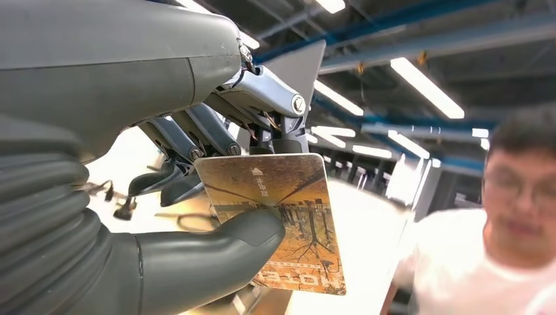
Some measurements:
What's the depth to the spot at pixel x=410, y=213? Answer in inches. 20.7
